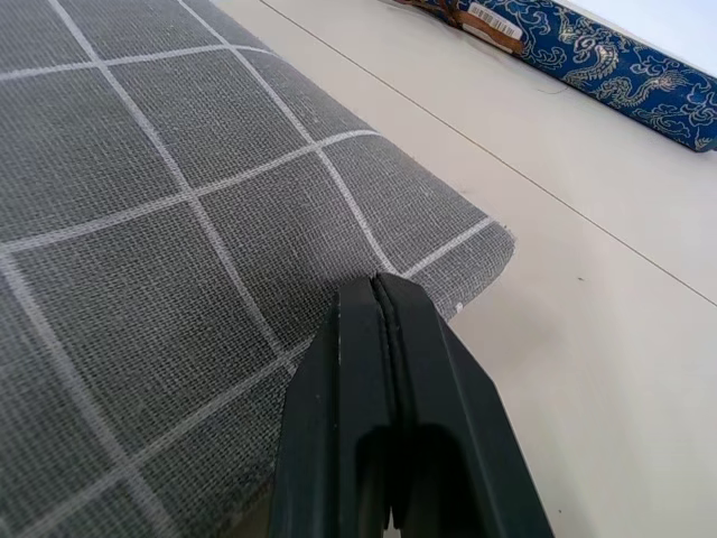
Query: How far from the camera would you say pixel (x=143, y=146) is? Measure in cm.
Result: 10 centimetres.
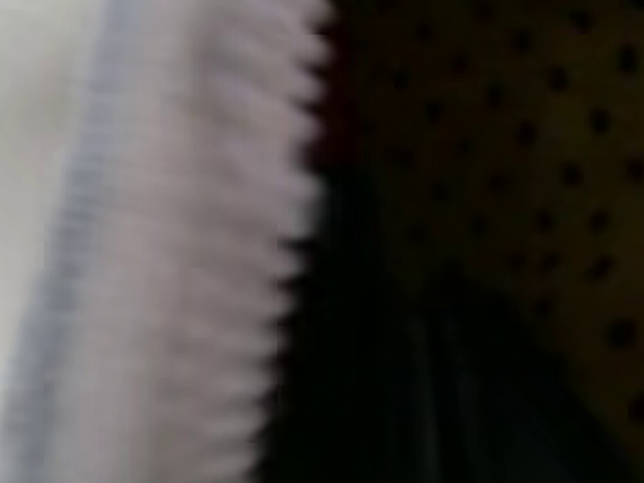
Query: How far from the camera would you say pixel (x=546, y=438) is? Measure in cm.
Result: 6 centimetres.
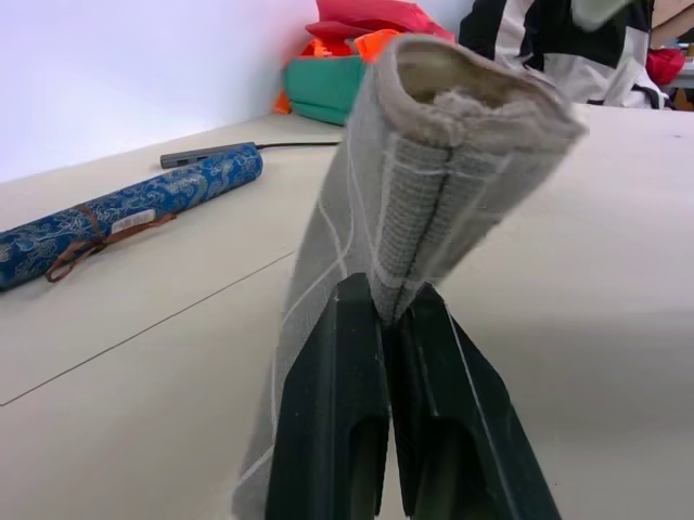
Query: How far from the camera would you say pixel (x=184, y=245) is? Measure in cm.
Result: 33 centimetres.
